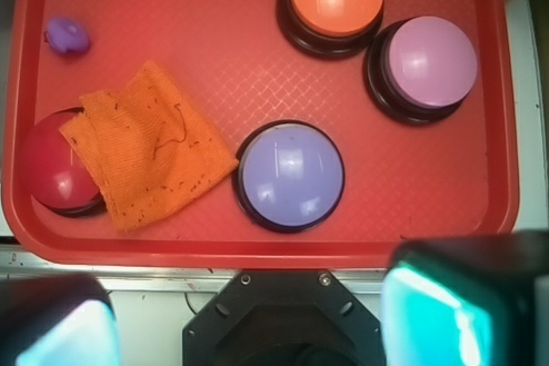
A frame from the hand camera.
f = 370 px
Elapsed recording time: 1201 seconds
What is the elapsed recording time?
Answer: 1201 seconds
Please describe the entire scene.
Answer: A red tray with a raised rim holds round buttons with black bases in several colours, along with a small purple object. An orange cloth marked with dark specks partly covers a red button. Dark gripper parts, including two fingers with glowing bluish-green surfaces, are visible along the lower edge.
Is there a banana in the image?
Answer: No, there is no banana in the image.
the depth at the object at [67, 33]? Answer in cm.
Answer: The object at [67, 33] appears at a camera distance of 27.8 cm.
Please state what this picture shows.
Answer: The picture shows a tray holding several round, dome-topped buttons, a piece of cloth and a small purple object, viewed from above a gripper.
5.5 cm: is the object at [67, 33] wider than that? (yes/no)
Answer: No.
